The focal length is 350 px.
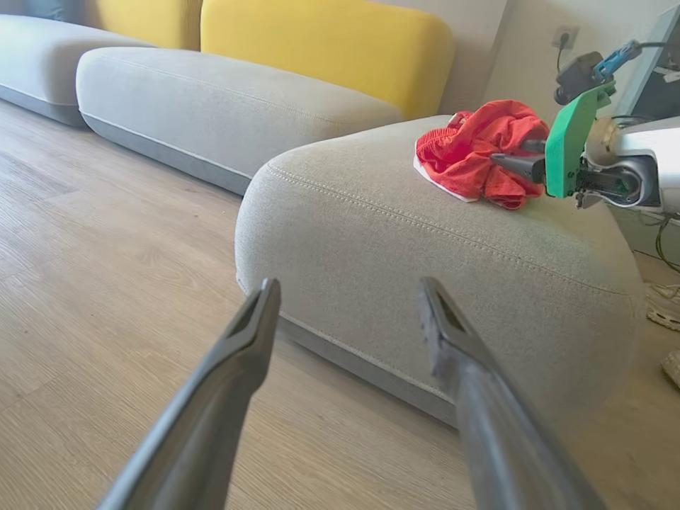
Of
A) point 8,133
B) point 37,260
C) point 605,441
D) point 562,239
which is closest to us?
point 562,239

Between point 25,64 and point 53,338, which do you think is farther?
point 25,64

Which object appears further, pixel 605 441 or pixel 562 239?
pixel 605 441

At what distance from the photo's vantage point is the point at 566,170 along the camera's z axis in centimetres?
32.6

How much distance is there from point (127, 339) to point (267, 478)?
1.132 feet

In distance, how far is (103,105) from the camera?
1188 millimetres

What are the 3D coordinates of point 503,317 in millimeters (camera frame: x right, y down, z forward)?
(187, 72, 388)

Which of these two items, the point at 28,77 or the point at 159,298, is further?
the point at 28,77

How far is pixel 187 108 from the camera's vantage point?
3.349ft

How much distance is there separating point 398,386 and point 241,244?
32.4 cm

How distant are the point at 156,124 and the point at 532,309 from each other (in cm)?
118.0

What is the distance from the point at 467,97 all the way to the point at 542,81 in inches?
13.84

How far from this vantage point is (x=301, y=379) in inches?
23.71

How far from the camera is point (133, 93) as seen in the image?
3.609 ft

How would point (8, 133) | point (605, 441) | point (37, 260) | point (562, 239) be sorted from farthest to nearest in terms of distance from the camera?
point (8, 133) > point (37, 260) > point (605, 441) > point (562, 239)

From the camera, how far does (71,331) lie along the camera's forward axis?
0.612 metres

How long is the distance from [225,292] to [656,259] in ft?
5.210

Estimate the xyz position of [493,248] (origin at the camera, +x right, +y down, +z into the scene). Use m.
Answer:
(0.176, -0.007, 0.390)

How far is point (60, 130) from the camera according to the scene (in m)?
1.351

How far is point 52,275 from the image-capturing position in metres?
0.714

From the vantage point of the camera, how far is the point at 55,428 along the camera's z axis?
47.7 centimetres

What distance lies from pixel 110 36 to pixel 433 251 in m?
1.698

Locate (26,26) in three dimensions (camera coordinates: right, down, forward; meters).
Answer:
(-1.254, -0.913, 1.346)
